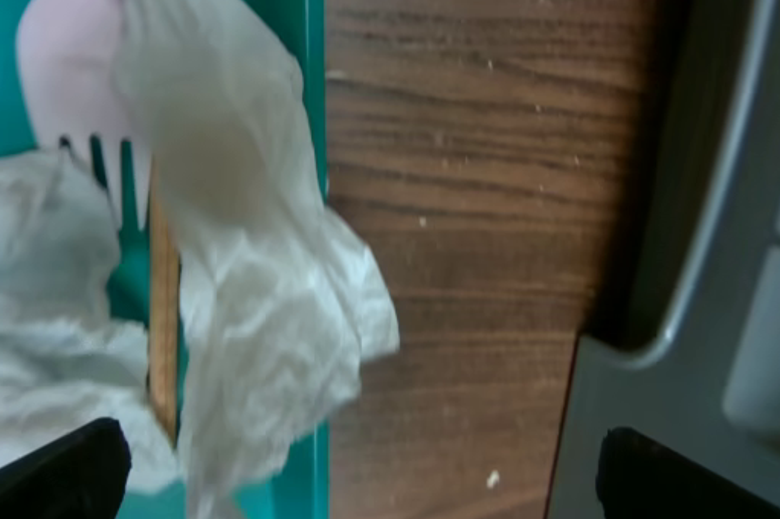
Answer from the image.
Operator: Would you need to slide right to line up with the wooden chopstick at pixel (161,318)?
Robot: no
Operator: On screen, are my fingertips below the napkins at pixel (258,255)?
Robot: Yes.
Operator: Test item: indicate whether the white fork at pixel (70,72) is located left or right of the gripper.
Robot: Left, as far as I can tell.
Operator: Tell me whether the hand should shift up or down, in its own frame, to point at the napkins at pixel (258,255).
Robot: It's up.
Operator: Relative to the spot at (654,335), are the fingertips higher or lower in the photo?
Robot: In the photo, the fingertips appear lower than the spot at (654,335).
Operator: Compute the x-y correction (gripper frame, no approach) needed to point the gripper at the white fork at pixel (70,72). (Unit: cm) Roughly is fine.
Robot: Go 6cm left and 6cm up.
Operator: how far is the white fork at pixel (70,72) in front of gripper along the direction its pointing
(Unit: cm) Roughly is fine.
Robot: Close to 4cm.
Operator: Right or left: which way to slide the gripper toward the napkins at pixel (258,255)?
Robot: Left, as far as I can tell.
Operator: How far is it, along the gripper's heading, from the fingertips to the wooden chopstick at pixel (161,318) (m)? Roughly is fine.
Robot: 0.04m from the fingertips.
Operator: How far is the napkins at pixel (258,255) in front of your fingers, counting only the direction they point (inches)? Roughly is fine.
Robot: I'd say 1in.
